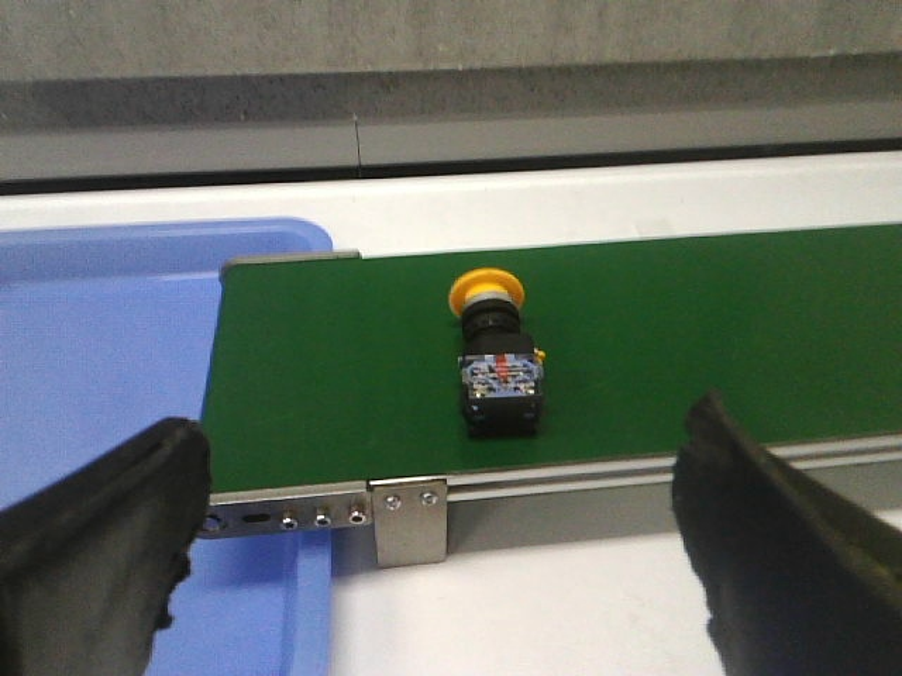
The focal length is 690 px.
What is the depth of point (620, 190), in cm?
57.4
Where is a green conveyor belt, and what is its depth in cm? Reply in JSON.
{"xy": [333, 386], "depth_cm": 33.8}
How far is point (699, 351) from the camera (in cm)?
35.7
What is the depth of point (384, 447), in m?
0.313
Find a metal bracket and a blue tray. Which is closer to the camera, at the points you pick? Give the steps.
Metal bracket: at (412, 506), depth ≈ 31.0 cm
Blue tray: at (107, 309), depth ≈ 46.5 cm
Compare the depths: 31.0 < 46.5
Closer to the camera: metal bracket
